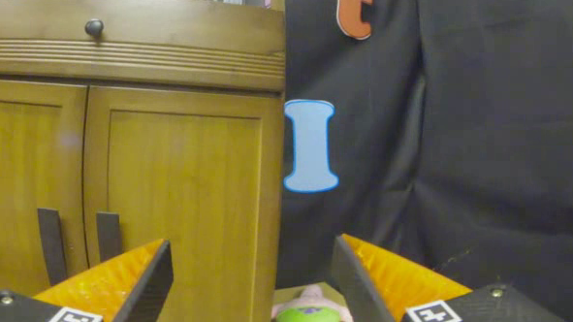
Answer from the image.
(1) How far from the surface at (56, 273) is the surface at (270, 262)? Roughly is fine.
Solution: 32 cm
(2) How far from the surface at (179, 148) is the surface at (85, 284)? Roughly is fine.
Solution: 32 cm
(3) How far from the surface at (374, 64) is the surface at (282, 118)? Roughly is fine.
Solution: 72 cm
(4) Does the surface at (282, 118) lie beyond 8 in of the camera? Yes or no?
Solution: yes
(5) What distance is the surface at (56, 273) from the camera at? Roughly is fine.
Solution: 31 cm
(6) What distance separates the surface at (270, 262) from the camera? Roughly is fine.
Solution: 47 cm
